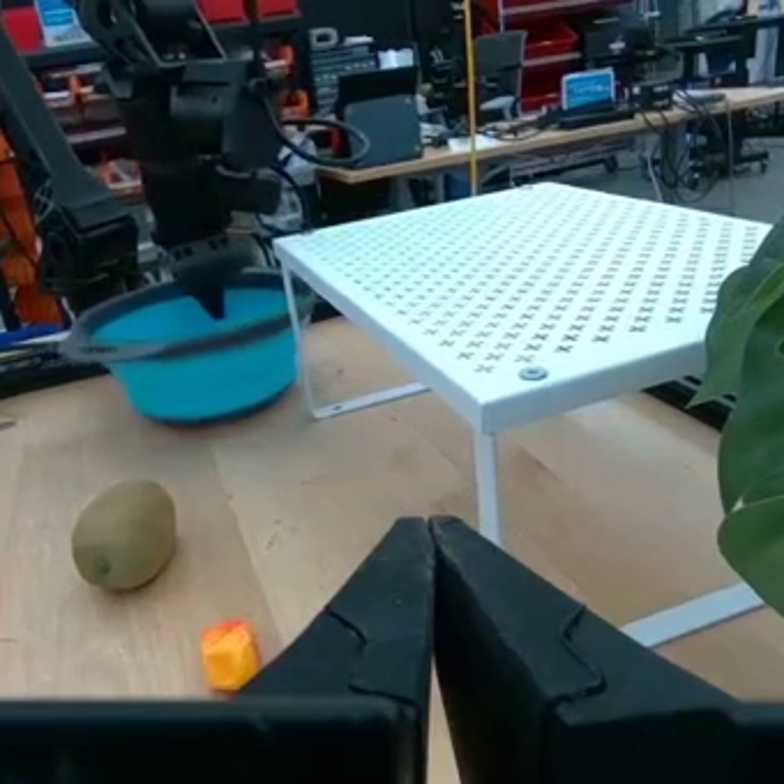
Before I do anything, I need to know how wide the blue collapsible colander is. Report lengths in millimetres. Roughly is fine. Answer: Approx. 140 millimeters.
